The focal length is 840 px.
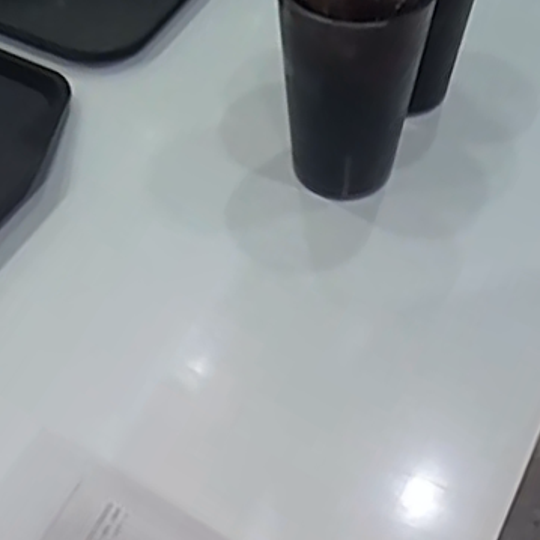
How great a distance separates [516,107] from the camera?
1.686 feet

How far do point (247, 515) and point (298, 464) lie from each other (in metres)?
0.036

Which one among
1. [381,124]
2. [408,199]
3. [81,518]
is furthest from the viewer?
[408,199]

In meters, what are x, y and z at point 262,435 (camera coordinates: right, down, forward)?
(-0.004, 0.085, 0.441)

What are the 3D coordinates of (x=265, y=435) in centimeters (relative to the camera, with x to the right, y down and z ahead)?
(-0.2, 8.5, 44.1)

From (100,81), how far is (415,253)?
0.709 ft

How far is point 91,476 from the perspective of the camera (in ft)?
1.106

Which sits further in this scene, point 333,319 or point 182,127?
point 182,127

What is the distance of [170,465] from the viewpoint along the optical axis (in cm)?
43.6

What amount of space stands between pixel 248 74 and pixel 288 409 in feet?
0.703

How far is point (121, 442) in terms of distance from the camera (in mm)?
438

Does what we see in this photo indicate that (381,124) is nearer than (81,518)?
No

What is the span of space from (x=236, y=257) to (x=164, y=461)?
0.364 ft

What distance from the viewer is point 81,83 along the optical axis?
1.659ft

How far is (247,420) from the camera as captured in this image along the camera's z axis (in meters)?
0.442

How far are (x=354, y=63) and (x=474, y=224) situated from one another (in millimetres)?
134

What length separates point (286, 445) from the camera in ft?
1.446

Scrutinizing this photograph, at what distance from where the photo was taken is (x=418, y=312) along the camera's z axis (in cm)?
44.3

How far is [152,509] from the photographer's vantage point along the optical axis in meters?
0.341

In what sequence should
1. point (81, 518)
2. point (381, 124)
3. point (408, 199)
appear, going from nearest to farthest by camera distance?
point (81, 518) → point (381, 124) → point (408, 199)

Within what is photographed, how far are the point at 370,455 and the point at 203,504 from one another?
88 mm

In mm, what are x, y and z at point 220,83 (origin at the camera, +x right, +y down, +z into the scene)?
(-31, -116, 516)
